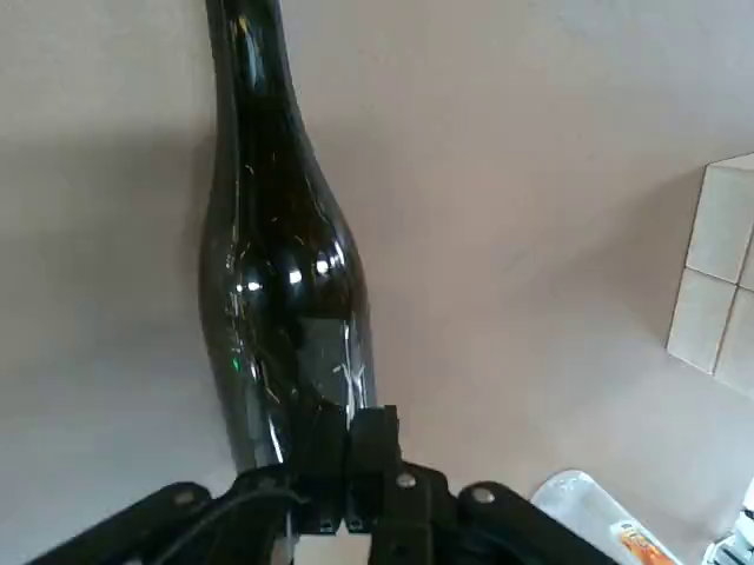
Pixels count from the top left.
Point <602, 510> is 5 cm above the tabletop.
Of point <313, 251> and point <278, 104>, point <278, 104> is lower.
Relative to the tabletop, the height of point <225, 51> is 3 cm.
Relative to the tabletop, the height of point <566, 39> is 0 cm.
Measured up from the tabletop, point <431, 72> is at 0 cm.
